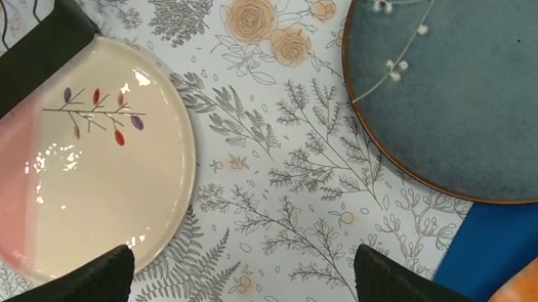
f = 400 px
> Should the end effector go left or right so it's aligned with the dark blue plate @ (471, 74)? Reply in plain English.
Relative to the end effector, the dark blue plate @ (471, 74) falls on the right.
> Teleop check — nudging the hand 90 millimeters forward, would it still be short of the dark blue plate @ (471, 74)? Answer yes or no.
yes
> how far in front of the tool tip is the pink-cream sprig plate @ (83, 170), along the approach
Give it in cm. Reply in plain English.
Only counting the approach direction, the pink-cream sprig plate @ (83, 170) is forward of the fingertip plane by 15.4 centimeters.
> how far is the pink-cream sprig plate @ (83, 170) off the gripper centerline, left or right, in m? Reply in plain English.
In the left-right direction, the pink-cream sprig plate @ (83, 170) is displaced from the claw by 0.136 meters left.
